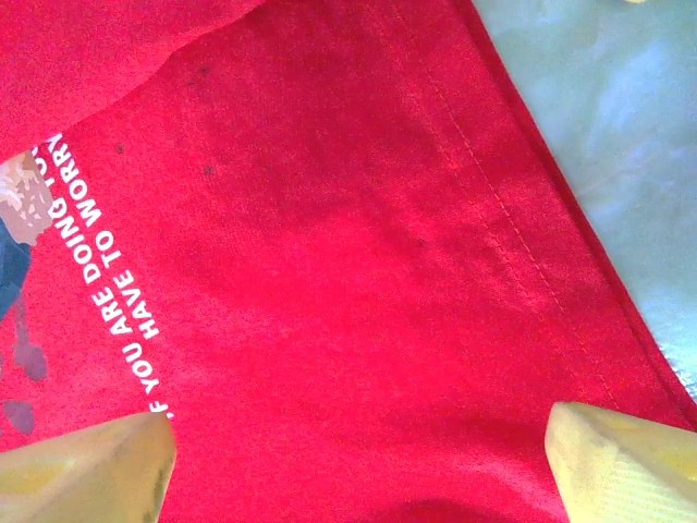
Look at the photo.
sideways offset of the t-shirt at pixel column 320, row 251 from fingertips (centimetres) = 1.2 left
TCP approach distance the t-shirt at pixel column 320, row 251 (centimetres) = 5.6
